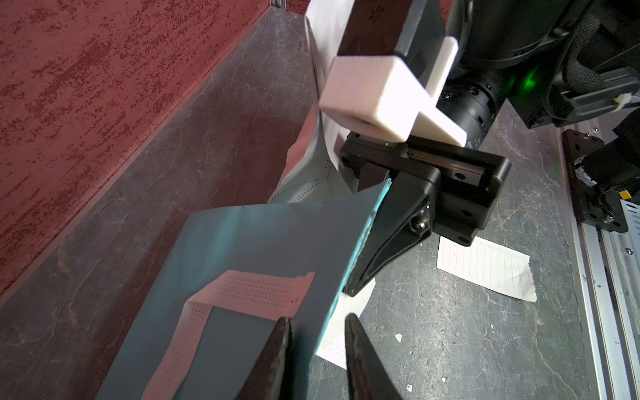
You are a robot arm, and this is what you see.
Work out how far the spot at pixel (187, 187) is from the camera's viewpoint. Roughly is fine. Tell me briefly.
The camera is 360 millimetres from the spot at pixel (187, 187).

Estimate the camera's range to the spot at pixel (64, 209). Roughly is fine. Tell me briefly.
That's 331 millimetres.

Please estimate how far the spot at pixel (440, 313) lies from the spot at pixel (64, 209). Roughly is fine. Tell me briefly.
About 556 millimetres.

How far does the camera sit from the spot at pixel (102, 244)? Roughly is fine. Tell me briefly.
About 314 millimetres.

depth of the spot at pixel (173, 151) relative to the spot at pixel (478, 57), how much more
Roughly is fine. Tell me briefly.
The gap is 246 millimetres.

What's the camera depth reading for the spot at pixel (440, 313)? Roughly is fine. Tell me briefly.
302 millimetres, roughly.

